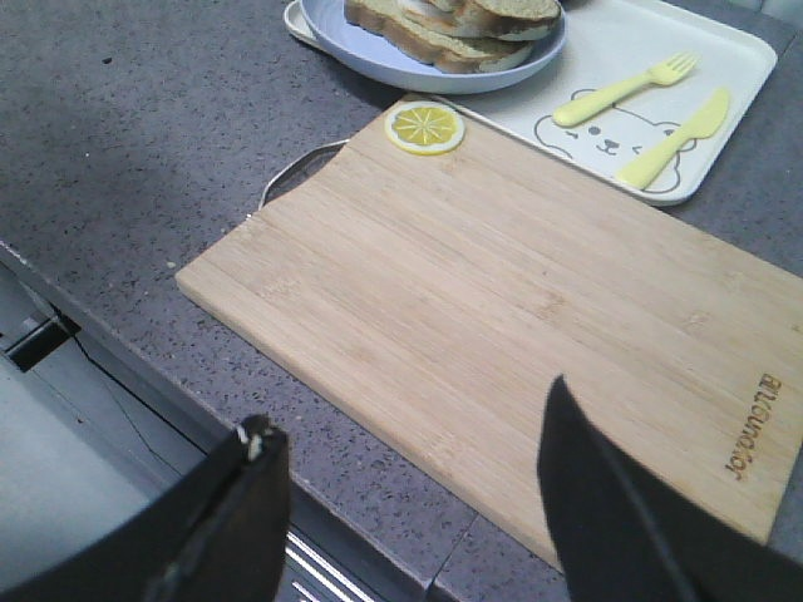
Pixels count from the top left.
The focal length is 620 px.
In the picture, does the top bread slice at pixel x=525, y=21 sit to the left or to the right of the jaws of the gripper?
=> Right.
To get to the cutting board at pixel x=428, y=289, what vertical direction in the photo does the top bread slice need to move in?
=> Down.
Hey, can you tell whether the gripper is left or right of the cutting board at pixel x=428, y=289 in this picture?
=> Left.
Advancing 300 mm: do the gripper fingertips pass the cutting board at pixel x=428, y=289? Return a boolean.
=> True
